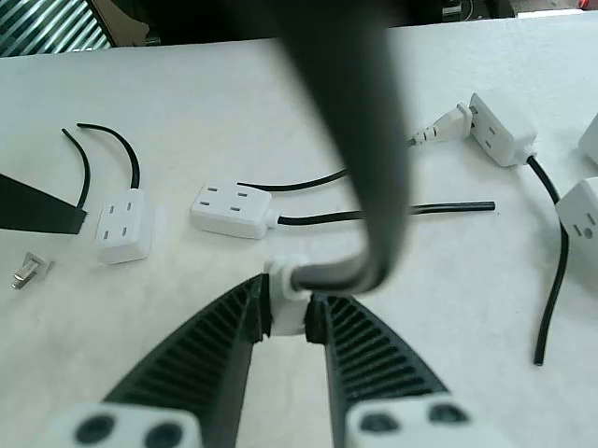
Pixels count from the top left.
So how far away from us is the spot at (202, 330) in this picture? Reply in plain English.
Estimated at 10.2 cm.

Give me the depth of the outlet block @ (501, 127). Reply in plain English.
The outlet block @ (501, 127) sits about 26.2 cm away.

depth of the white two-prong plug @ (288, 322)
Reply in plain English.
Looks like 13.1 cm.

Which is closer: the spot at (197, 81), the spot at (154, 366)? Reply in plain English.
The spot at (154, 366).

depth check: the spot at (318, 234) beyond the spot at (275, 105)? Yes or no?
No.

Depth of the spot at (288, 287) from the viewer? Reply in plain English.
Looks like 12.5 cm.

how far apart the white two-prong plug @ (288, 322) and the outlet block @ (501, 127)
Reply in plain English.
20.3 cm or so.

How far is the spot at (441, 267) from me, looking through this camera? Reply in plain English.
It's roughly 23.8 cm from the lens.

